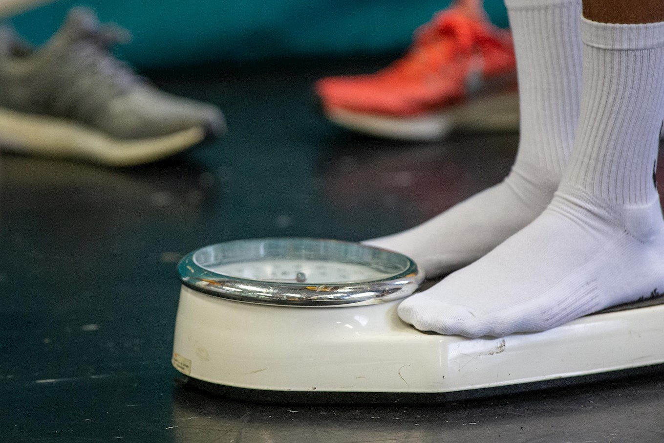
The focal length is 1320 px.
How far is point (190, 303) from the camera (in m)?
0.935
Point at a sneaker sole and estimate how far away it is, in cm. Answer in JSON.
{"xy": [435, 121], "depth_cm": 179.5}
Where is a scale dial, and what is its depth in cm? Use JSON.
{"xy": [299, 272], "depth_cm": 95.9}
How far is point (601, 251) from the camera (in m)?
0.951
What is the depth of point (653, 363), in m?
0.941
